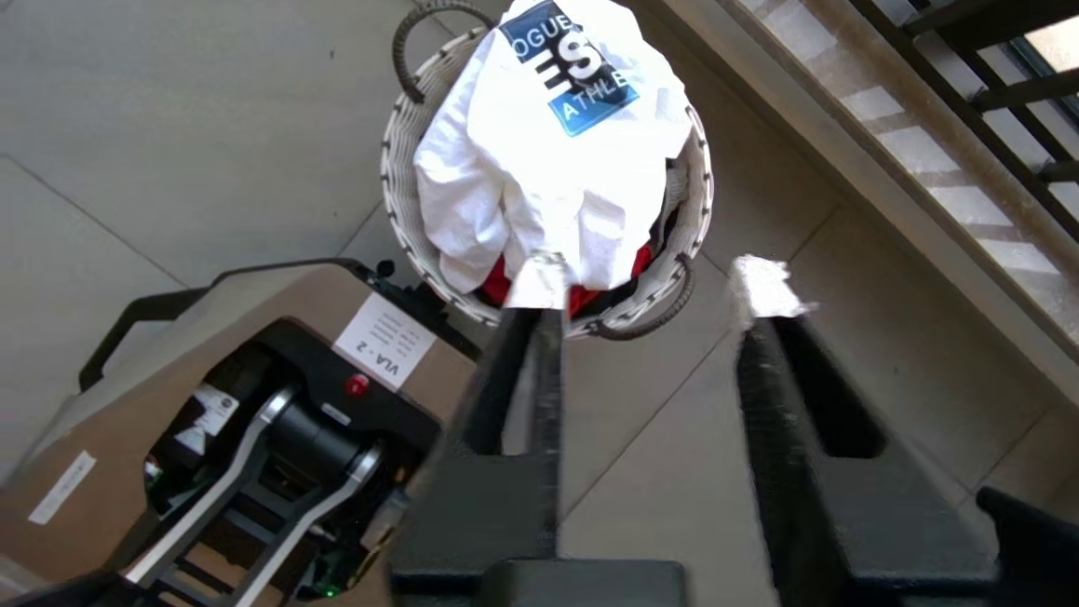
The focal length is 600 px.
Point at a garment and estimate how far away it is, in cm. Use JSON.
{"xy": [560, 126], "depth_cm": 60.5}
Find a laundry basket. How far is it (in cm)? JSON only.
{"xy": [424, 86], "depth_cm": 65.7}
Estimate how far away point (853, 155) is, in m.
0.875
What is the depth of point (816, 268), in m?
1.051
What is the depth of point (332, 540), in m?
0.913
